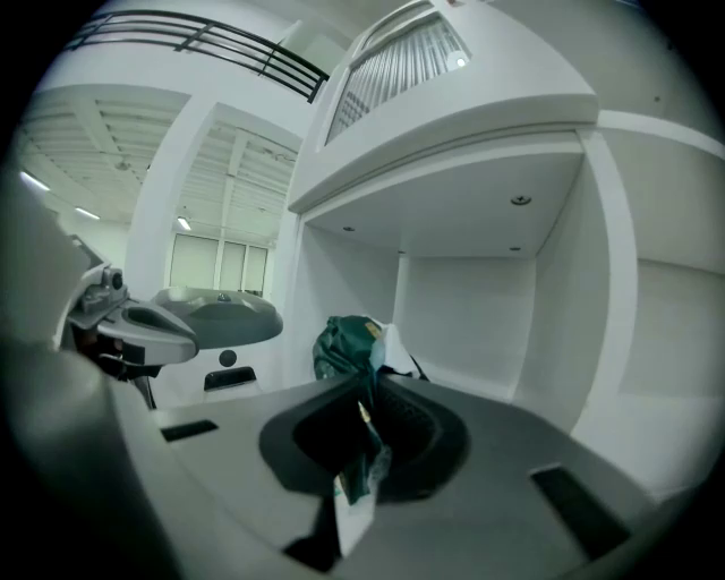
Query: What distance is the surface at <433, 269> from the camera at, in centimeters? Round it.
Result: 32cm
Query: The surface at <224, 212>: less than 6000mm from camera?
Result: yep
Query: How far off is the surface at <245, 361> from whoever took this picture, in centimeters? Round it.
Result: 45cm
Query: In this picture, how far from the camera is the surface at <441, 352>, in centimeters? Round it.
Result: 31cm
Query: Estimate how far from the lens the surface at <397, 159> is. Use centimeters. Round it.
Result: 10cm
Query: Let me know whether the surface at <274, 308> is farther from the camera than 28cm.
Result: yep
